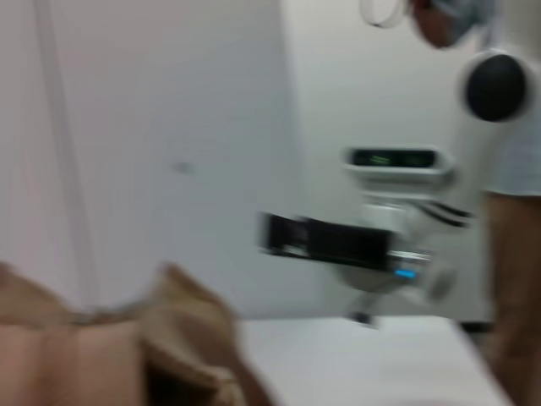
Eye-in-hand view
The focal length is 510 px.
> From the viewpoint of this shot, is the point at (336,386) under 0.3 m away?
No
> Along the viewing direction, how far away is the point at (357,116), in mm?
~2059 mm
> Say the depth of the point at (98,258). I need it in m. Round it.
~0.97 m
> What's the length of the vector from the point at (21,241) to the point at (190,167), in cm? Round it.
~30 cm
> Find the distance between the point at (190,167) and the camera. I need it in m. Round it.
~0.94 m
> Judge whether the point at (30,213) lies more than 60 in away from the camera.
No
